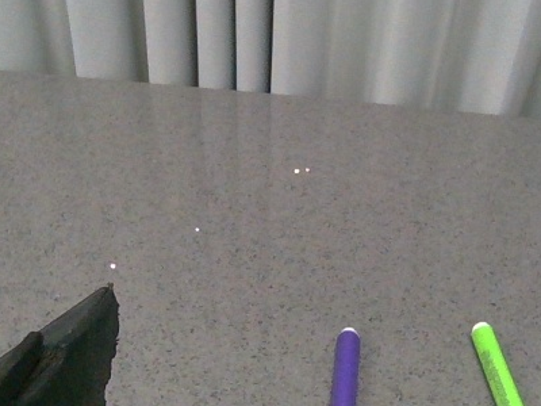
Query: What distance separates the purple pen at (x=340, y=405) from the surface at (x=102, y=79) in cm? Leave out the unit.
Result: 60.3
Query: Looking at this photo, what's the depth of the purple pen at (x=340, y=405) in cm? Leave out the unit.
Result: 31.8
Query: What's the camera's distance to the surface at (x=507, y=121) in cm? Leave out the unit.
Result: 68.2
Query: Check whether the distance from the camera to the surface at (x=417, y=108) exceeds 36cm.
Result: yes
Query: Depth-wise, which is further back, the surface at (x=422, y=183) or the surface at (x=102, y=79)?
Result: surface at (x=102, y=79)
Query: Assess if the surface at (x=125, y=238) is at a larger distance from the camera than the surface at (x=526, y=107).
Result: no
